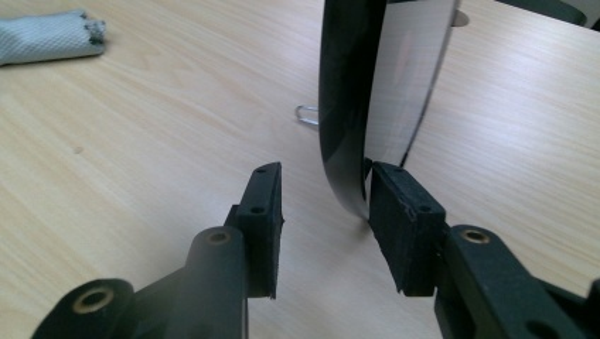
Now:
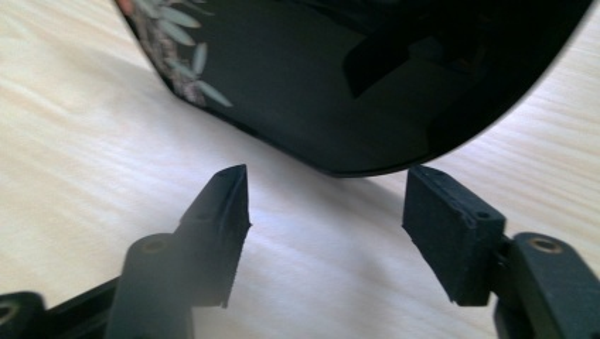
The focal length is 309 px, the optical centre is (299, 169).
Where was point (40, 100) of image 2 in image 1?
[217, 118]
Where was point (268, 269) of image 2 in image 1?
hidden
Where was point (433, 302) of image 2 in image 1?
hidden
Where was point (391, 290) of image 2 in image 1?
hidden
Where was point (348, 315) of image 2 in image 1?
hidden
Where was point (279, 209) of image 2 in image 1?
hidden
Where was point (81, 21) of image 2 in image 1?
[231, 60]
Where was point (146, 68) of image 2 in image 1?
[287, 100]
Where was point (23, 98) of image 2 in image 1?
[205, 115]
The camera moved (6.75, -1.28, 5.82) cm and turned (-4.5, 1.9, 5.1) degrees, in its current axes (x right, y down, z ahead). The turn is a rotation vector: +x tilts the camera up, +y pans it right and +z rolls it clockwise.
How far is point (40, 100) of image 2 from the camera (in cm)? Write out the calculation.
In image 1: (217, 118)
Lens distortion: small
With the camera's turn undone = (217, 118) rotated by (4.5, -1.9, -5.1) degrees = (199, 100)
Shift in x = 199 - 40 = 159 px
Pixels from centre = 199 - 299 = -100 px
Depth = (focal length * move right - pixels from centre * move ahead) / shift = (309 * 6.75 - (-100) * 5.82) / 159 = (2085.75 - (-582)) / 159 = 2667.75 / 159 = 16.8 cm
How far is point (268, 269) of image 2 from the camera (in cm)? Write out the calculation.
In image 1: hidden, so can't triangulate
Estimated depth ~ 12.2 cm
